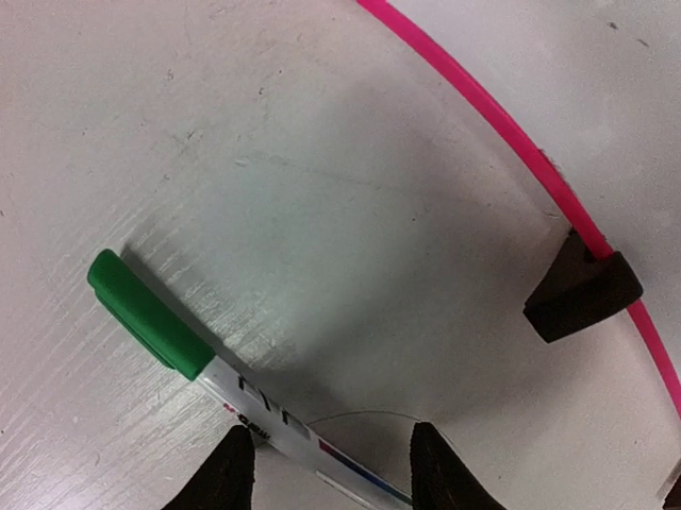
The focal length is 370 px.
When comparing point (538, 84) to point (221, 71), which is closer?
point (538, 84)

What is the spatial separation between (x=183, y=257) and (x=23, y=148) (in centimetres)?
7.8

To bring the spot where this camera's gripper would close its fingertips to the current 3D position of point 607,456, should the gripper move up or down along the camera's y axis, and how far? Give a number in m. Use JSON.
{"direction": "down", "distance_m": 0.032}

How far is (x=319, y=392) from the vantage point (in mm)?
99

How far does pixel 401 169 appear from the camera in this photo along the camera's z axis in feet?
0.33

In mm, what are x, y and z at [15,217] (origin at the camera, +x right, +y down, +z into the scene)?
(-110, -13, 93)

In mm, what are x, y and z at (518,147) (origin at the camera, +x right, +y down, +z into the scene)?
(46, -27, 80)

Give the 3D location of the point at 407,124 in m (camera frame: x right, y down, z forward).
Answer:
(0.022, -0.039, 0.102)

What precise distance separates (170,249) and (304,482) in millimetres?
82

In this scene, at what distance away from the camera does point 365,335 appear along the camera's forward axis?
0.329 feet

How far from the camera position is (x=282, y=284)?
9.9cm

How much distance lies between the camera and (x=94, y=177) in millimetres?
96

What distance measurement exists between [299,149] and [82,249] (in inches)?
2.89

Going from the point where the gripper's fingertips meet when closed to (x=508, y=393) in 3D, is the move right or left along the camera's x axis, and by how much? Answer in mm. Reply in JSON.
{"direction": "right", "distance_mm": 54}

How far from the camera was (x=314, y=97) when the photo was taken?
0.329ft

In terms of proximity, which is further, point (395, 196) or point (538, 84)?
point (395, 196)

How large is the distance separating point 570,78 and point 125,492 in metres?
0.18

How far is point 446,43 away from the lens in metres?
0.07

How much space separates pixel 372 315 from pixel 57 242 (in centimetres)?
10.1

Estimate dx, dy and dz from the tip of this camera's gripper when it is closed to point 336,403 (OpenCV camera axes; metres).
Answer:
(-0.001, -0.009, 0.006)

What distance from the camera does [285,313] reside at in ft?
0.33

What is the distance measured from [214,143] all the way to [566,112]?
3.62 inches

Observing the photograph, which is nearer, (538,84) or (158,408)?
(538,84)

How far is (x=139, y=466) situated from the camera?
0.10m

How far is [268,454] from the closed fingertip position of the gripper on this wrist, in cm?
2.3
